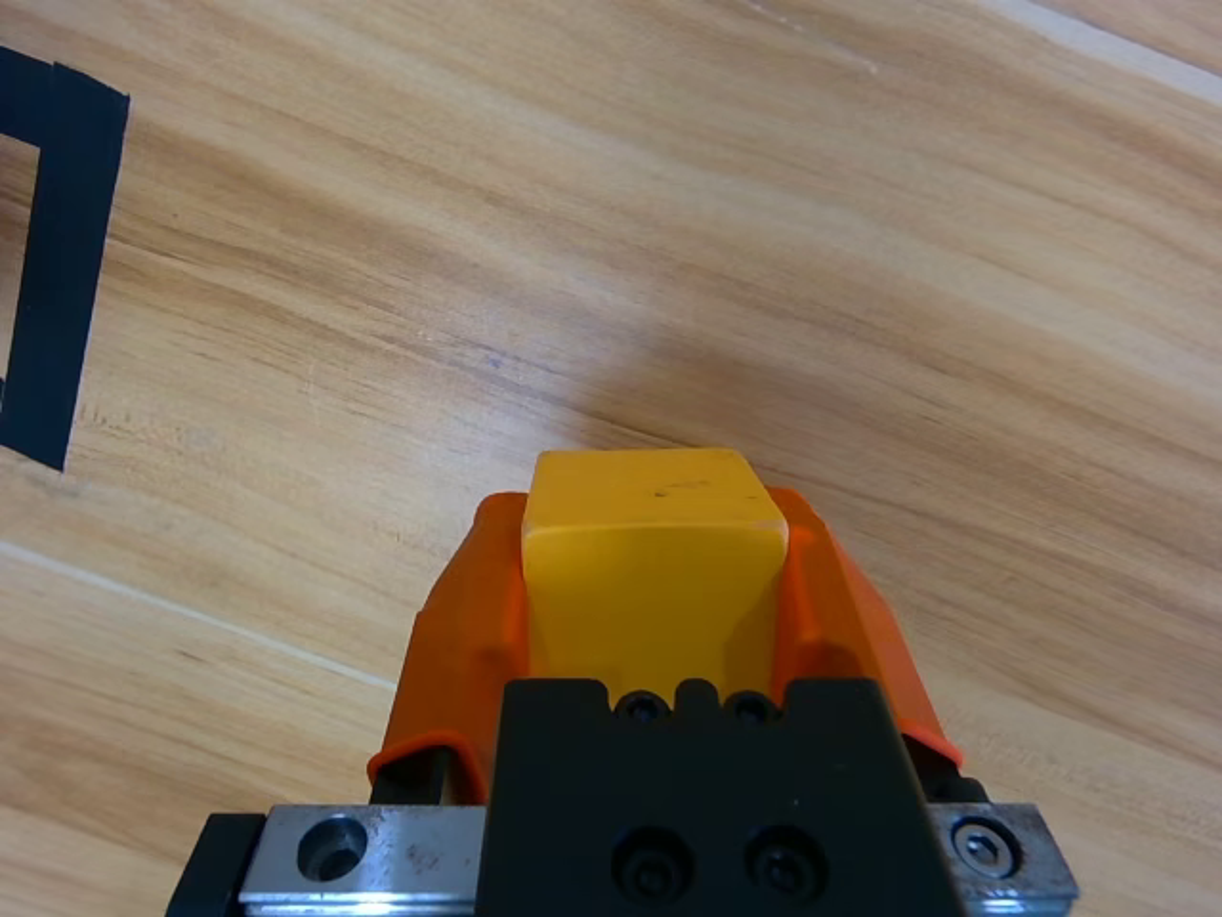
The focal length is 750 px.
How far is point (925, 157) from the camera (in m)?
0.174
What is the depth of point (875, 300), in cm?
18.3
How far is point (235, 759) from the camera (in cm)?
22.9
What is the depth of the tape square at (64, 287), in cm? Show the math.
Actual span ≈ 10.3 cm
Endpoints: (64, 67), (64, 469)
Span in the image = 469 − 67 = 402 px
Distance from the camera = focal length × actual span ÷ span in the image = 750 × 10.3 ÷ 402 = 19.2 cm
